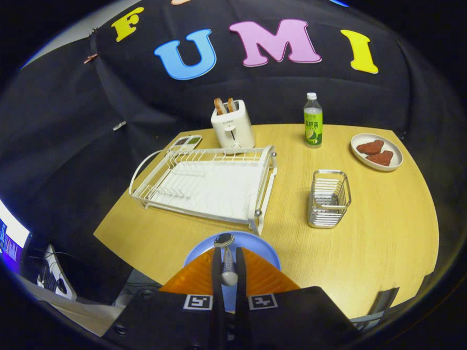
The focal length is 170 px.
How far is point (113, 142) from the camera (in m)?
0.857
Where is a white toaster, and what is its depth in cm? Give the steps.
Location: (232, 126)
Edges: (214, 129), (249, 119)
Span in the image = √((249 − 214)² + (129 − 119)²) = 36 px
True span ≈ 12.2 cm
Distance = focal length × true span ÷ span in the image = 170 × 12.2 ÷ 36 = 57.6 cm
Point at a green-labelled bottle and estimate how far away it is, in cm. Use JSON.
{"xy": [313, 120], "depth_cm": 46.3}
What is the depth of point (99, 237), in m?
0.484
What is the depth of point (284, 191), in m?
0.445
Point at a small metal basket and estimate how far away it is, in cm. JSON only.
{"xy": [329, 198], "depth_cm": 36.4}
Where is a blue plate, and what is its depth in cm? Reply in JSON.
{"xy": [260, 245], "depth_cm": 33.6}
